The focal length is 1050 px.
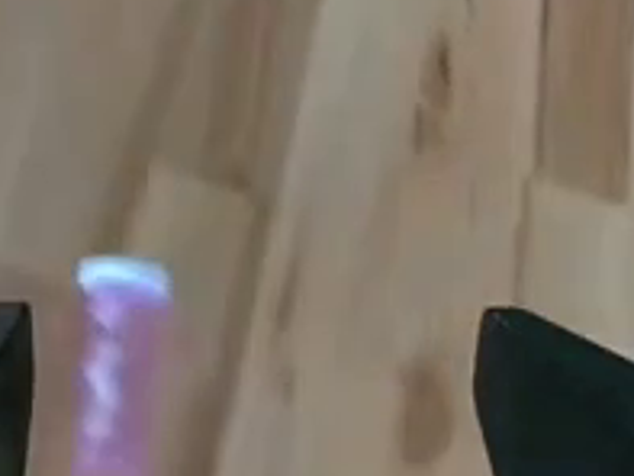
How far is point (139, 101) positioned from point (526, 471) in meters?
0.278

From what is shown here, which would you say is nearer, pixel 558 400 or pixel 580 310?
pixel 558 400

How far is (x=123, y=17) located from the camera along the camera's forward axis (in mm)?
365

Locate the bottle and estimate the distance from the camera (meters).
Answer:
[120, 355], 0.323 meters

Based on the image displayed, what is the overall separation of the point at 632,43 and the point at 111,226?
23.2 cm

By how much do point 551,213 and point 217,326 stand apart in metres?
0.137

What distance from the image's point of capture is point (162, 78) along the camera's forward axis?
1.189 feet

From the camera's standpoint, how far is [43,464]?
30.8cm

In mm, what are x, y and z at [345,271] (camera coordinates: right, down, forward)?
(9, 11, 363)

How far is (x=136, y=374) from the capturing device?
324 mm

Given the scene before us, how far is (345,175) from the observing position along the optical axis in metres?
0.375

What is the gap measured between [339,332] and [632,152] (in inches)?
5.78

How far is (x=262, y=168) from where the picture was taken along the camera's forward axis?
364mm

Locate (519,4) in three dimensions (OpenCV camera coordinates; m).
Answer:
(0.080, -0.094, 0.427)

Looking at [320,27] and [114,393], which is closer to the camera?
[114,393]

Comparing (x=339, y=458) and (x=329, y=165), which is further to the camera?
(x=329, y=165)

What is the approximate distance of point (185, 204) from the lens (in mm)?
350

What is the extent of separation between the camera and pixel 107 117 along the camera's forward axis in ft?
1.150
